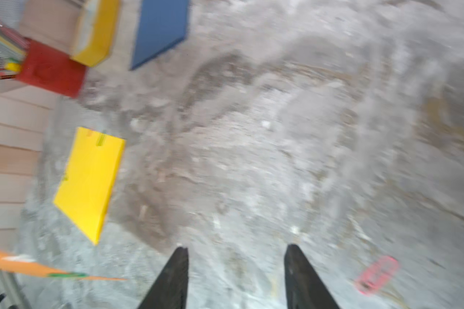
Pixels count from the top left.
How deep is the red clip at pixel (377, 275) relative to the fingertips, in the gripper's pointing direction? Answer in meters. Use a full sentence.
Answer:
Moving straight along its axis, the tool tip reaches the level of the red clip at pixel (377, 275) after 0.033 m.
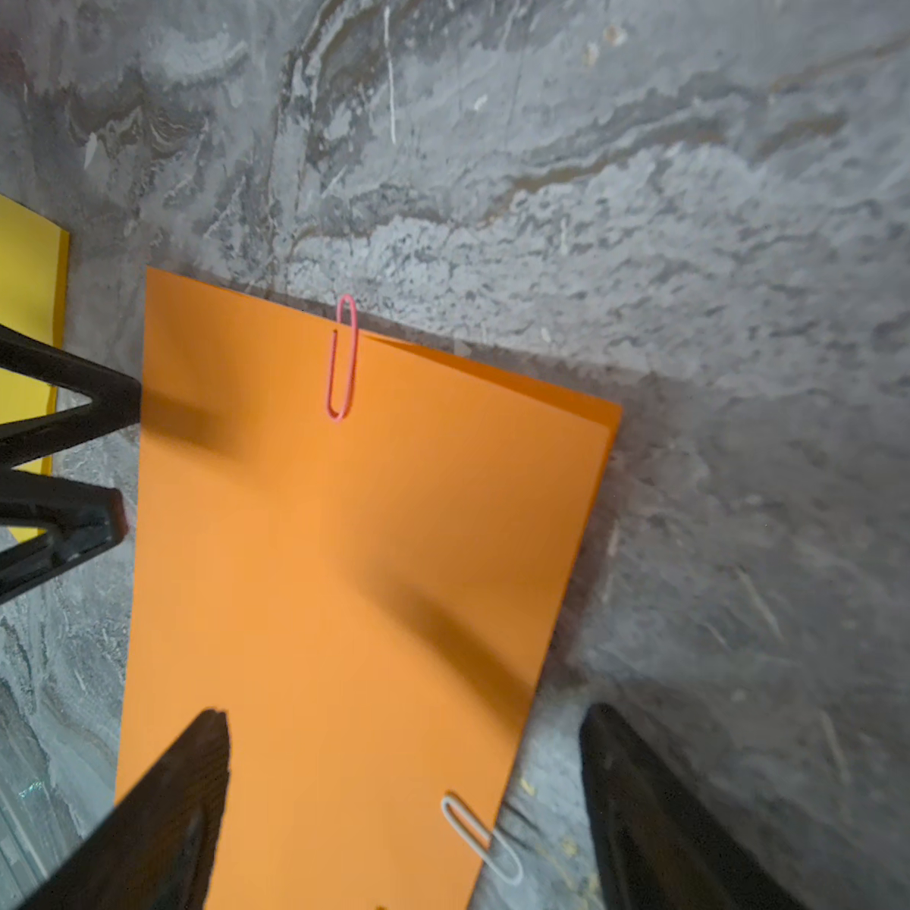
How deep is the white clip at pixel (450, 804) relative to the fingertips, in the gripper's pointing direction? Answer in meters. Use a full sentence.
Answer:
Moving straight along its axis, the tool tip reaches the level of the white clip at pixel (450, 804) after 0.008 m.
